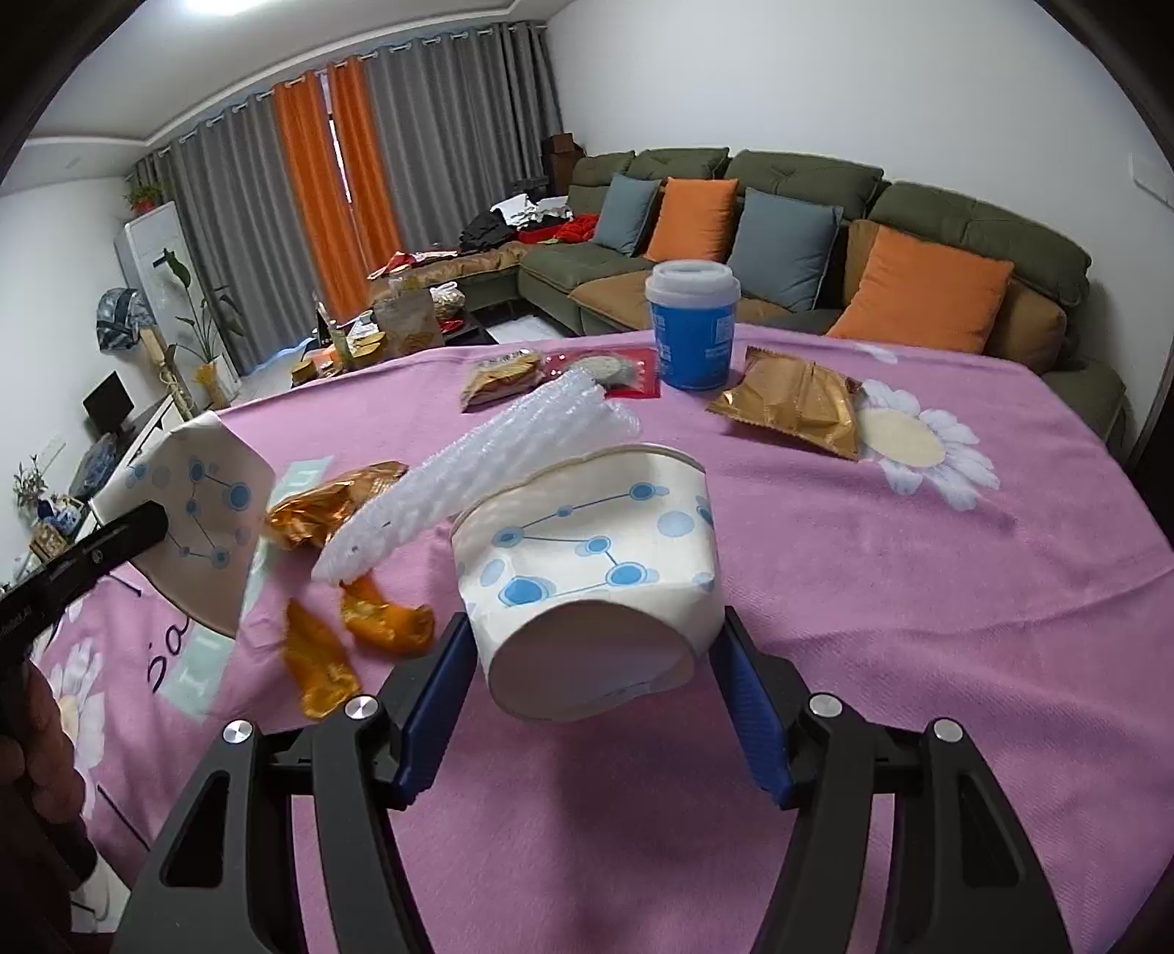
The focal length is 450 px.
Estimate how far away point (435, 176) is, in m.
2.637
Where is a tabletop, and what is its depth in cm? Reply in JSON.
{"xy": [916, 622], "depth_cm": 14.1}
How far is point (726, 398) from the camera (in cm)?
24.3
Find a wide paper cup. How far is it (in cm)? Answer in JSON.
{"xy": [587, 566], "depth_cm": 10.1}
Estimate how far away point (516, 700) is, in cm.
10.1
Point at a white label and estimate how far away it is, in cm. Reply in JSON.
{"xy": [722, 333], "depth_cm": 25.3}
